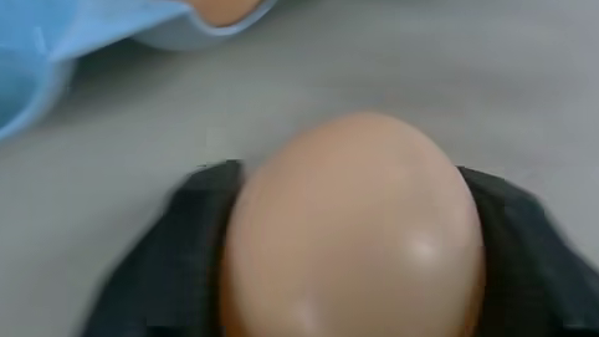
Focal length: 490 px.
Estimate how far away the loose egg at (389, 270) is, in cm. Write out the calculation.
Actual size ≈ 3.8 cm
Opposite edges: (223, 270), (484, 270)
Size in pixels = 484 − 223 = 261 px
Distance = focal length × actual size ÷ size in pixels = 490 × 3.8 ÷ 261 = 7.1 cm
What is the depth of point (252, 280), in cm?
6.9
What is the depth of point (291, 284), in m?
0.067
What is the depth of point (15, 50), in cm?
10.0
